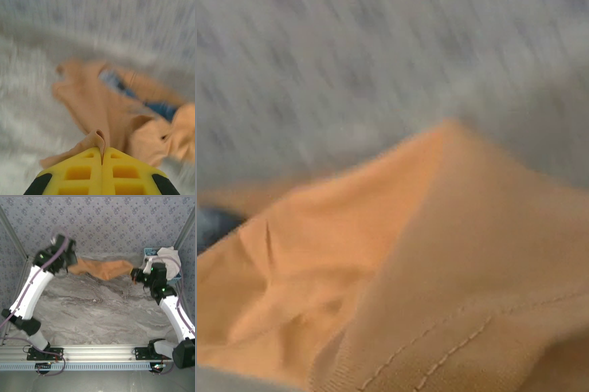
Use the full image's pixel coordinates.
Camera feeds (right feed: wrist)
**From where this photo was taken, how far away is the spot at (239, 174)?**
696 mm.

**Who's farther from the camera here, the spot at (545, 142) or the spot at (254, 99)?**
The spot at (254, 99).

**In this picture, how far from the camera is the spot at (362, 89)?**
598 mm.

